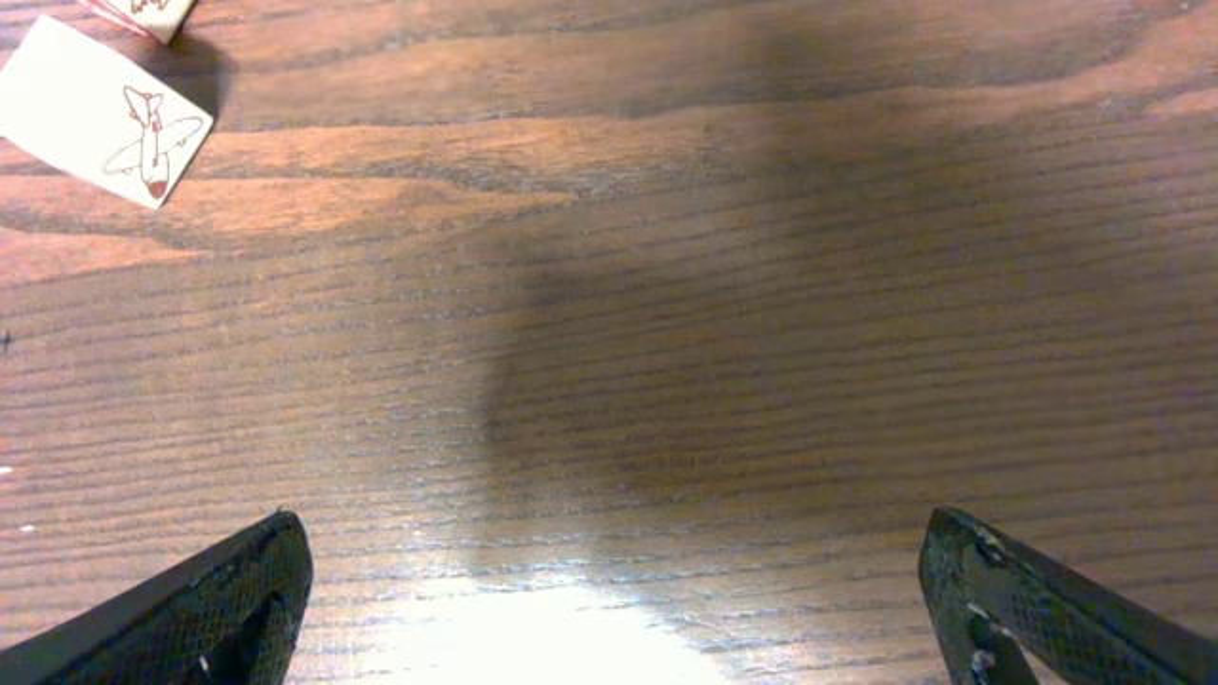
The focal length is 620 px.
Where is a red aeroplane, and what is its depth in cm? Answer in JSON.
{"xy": [105, 130], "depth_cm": 14.9}
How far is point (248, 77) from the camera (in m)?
0.174
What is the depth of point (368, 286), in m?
0.160
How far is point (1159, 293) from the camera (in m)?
0.138
